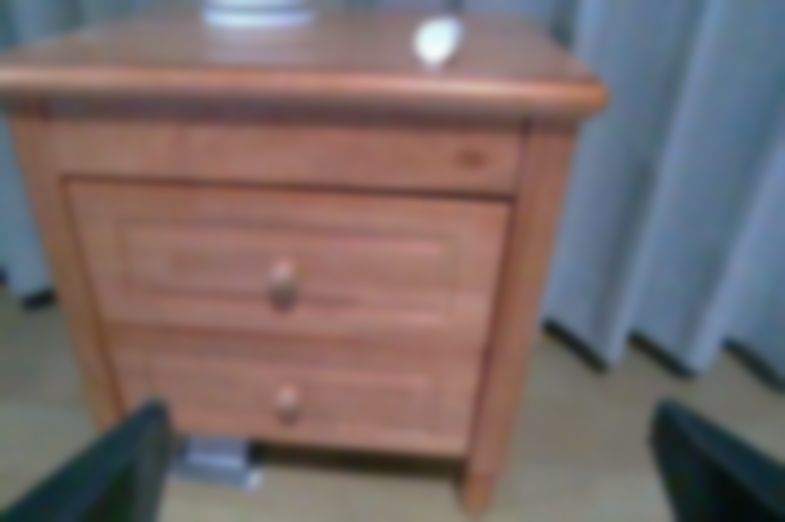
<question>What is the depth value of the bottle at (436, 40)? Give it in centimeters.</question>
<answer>43.9</answer>
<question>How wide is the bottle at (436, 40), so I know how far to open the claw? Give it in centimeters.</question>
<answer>3.2</answer>
